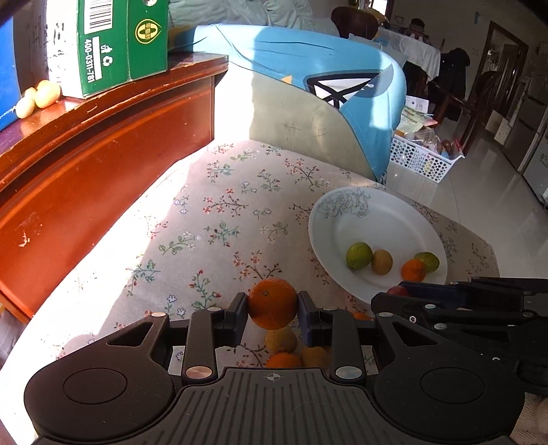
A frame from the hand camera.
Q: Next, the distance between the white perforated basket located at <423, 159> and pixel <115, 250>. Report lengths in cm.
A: ~131.8 centimeters
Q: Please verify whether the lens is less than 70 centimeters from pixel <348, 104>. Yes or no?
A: yes
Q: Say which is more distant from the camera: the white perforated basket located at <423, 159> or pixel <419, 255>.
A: the white perforated basket located at <423, 159>
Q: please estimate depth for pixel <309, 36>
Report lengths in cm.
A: ~29.9 centimeters
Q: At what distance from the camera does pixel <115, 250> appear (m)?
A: ~0.271 meters
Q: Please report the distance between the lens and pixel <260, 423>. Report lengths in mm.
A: ~44 millimeters
